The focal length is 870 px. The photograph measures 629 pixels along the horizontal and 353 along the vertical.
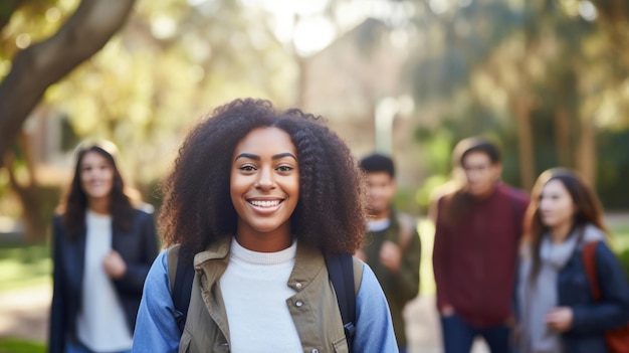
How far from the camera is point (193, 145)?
3004mm

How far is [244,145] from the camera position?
2.89 metres

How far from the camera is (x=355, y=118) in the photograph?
5000 cm

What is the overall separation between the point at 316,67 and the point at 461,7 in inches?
1253

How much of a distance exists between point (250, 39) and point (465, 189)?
19685 mm

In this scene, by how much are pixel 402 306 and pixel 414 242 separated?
0.41 meters

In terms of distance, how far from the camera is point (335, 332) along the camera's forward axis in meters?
2.76

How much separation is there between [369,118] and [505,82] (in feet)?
73.0

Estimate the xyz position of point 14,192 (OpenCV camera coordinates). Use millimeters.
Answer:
(-8651, 464, 25219)

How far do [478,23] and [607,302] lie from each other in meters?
21.3

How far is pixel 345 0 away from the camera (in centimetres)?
2741

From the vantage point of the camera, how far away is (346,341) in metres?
2.78

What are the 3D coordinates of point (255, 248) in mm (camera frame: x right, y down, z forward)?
(-196, 242, 2922)

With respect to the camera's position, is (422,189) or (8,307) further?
(422,189)

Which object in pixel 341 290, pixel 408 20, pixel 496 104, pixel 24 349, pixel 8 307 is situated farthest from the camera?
pixel 496 104

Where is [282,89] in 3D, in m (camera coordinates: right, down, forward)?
(-1.07, -2.95, 29.50)

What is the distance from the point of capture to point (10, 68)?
22.3 ft

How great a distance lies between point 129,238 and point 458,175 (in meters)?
2.91

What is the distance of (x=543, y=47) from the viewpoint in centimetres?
2636

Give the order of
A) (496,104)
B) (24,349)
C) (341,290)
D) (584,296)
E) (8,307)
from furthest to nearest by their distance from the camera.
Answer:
(496,104)
(8,307)
(24,349)
(584,296)
(341,290)

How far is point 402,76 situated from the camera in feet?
92.9

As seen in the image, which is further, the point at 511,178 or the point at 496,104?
the point at 511,178

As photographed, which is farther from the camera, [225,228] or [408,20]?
[408,20]
